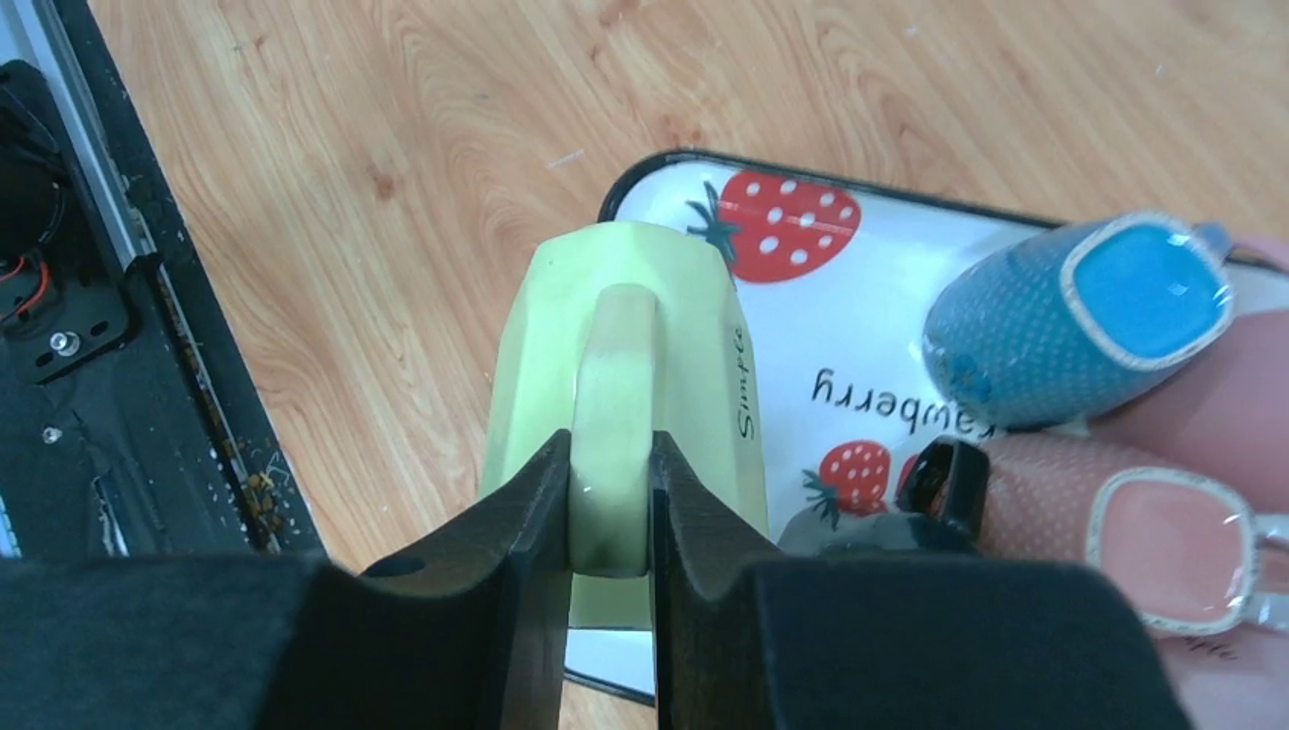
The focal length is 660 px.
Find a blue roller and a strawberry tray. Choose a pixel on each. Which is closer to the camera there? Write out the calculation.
Blue roller: at (1079, 320), depth ≈ 21.7 cm
Strawberry tray: at (897, 259), depth ≈ 33.0 cm
Comparison: 21.7 < 33.0
Closer: blue roller
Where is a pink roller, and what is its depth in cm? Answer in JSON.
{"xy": [1171, 533], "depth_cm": 20.4}
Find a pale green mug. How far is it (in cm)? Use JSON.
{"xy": [699, 411], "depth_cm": 16.5}
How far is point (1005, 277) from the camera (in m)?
0.251
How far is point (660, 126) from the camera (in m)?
0.359
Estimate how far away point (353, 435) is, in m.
0.348
